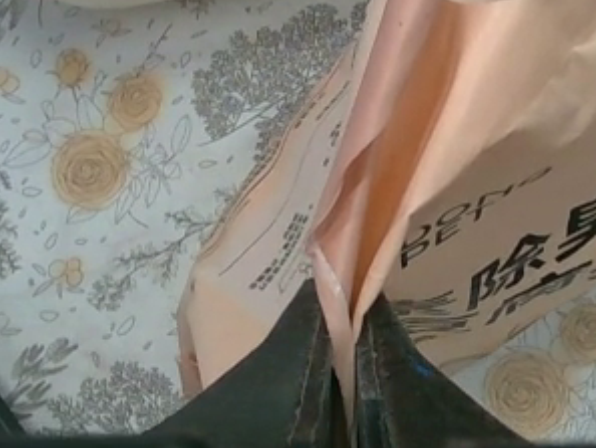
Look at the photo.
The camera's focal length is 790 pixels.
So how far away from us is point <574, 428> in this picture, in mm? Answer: Around 352 mm
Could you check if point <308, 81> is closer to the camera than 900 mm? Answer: Yep
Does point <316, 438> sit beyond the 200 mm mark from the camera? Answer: Nope
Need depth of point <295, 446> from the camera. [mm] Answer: Around 74 mm
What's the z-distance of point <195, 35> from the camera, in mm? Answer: Around 408 mm
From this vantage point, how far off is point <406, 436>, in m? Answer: Around 0.078 m
